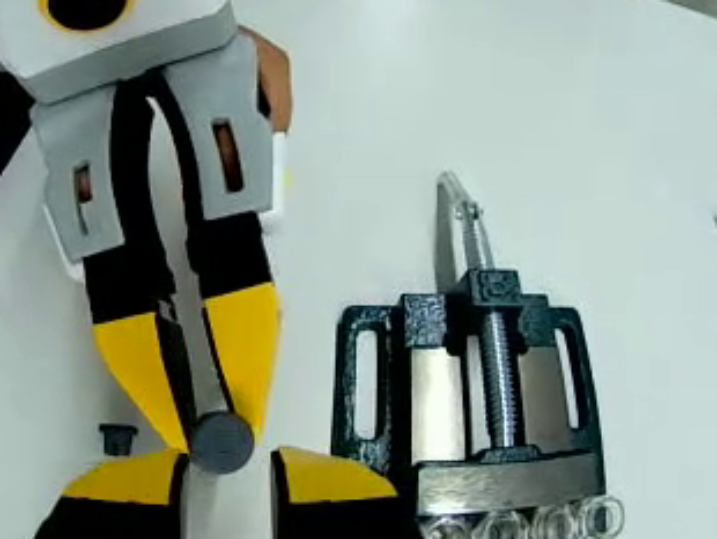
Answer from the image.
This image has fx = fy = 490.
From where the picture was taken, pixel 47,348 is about 22.3 cm away.
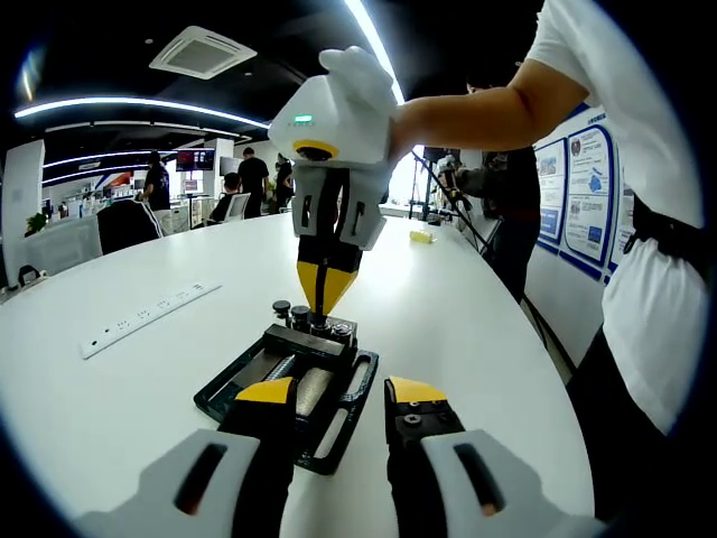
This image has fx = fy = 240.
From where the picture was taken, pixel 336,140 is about 11.9 cm away.
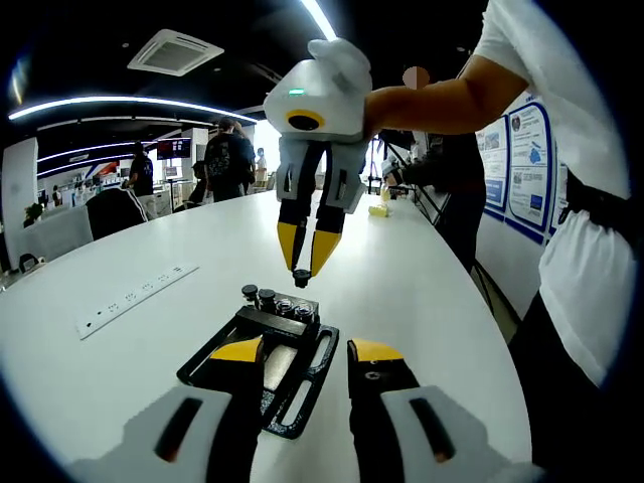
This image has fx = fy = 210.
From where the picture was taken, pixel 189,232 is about 61.2 cm away.
